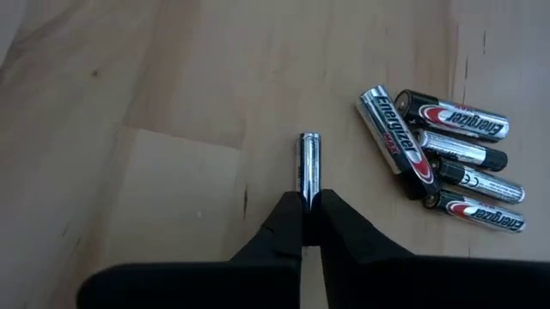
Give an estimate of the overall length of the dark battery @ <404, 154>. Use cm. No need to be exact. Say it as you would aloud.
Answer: Five centimetres
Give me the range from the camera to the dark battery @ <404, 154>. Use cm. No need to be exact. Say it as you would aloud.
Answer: Eleven centimetres
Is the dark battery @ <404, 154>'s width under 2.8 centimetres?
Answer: Yep
